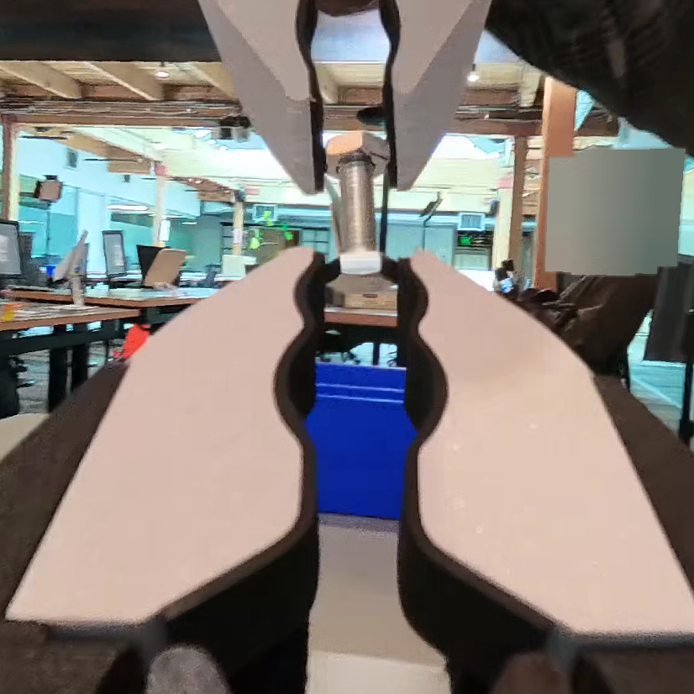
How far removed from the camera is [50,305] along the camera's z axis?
3.10m

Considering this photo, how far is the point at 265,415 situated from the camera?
0.09 m

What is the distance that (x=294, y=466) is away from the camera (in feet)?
0.26

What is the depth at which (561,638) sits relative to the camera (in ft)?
0.21

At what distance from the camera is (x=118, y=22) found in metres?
4.57

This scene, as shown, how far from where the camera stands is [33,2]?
465.8 centimetres

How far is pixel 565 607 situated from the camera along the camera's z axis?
66mm

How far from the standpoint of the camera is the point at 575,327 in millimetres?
1973
